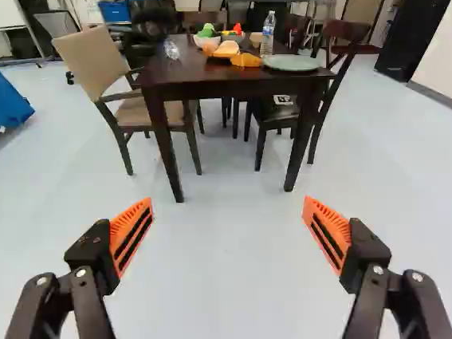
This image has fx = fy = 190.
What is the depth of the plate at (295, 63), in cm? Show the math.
Actual size ≈ 24.0 cm
Endpoints: (263, 63), (319, 63)
Size in the image = 319 - 263 = 56 px
Depth = focal length · actual size / size in the image = 190 · 24.0 / 56 = 81.4 cm
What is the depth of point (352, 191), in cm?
121.9
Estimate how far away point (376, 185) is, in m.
1.26
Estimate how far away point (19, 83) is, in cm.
276.5
